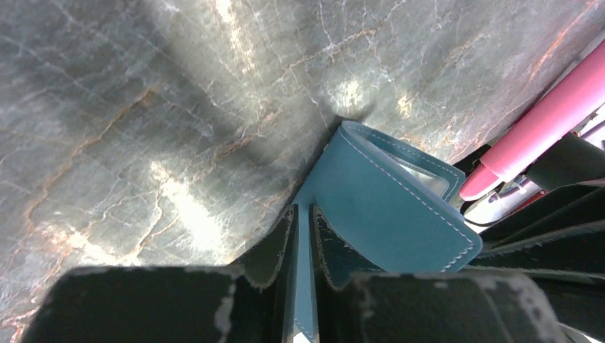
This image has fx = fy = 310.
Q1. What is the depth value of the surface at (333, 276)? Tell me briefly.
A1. 7.0 centimetres.

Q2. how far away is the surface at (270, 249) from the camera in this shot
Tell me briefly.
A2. Depth: 9.1 centimetres.

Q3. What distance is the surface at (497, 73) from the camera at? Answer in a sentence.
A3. That's 19.7 centimetres.

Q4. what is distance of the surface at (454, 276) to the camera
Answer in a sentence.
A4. It's about 3.3 centimetres away.

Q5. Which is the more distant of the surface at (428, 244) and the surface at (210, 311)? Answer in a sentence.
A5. I'd go with the surface at (428, 244).

